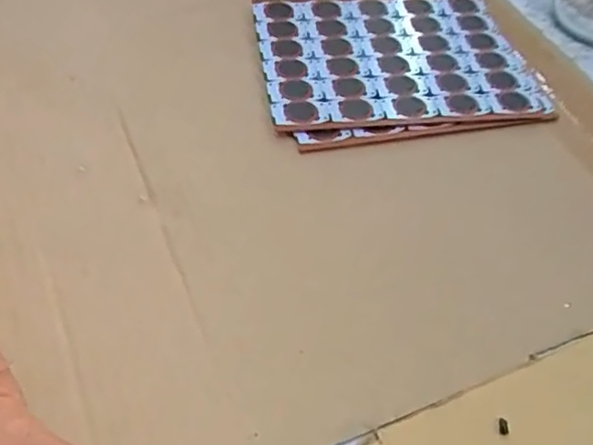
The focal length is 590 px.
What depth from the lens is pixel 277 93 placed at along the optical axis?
12.87 inches

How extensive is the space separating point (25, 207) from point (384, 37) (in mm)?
234

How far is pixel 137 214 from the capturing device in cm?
27.6

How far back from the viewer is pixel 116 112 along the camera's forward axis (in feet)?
1.041

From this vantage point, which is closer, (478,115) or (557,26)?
(478,115)

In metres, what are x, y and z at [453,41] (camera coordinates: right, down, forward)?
(0.098, -0.113, 0.378)

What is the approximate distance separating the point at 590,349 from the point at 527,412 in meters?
0.046

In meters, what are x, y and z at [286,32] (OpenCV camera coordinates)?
(-0.006, -0.117, 0.370)

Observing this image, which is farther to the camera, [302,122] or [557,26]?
[557,26]

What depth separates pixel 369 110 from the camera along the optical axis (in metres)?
0.326

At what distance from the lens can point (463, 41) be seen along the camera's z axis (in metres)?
0.377

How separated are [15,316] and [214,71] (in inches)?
7.69

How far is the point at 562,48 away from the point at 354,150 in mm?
183

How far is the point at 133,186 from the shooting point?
0.284 m

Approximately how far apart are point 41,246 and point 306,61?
0.182 metres

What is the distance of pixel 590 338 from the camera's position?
25.7 cm

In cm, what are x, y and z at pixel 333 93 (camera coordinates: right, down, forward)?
(2.1, -7.1, 33.1)

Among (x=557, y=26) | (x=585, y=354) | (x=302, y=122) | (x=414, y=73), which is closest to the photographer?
(x=585, y=354)

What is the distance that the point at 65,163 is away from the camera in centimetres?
29.2

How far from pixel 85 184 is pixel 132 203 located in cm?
2.7

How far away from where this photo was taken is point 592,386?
244 mm

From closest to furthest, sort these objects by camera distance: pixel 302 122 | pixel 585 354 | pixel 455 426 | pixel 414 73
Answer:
pixel 455 426 → pixel 585 354 → pixel 302 122 → pixel 414 73

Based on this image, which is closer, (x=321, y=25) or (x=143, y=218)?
(x=143, y=218)
